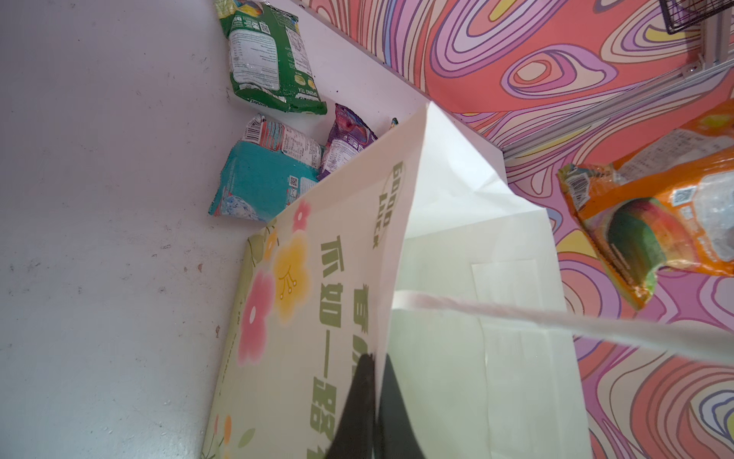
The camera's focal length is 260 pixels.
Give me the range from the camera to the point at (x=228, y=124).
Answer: 31 centimeters
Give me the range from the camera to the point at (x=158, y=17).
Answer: 29 centimeters
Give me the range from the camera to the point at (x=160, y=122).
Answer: 27 centimeters
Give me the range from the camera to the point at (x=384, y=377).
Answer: 8 centimeters
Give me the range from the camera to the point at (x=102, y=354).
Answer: 21 centimeters
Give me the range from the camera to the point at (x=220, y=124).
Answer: 30 centimeters
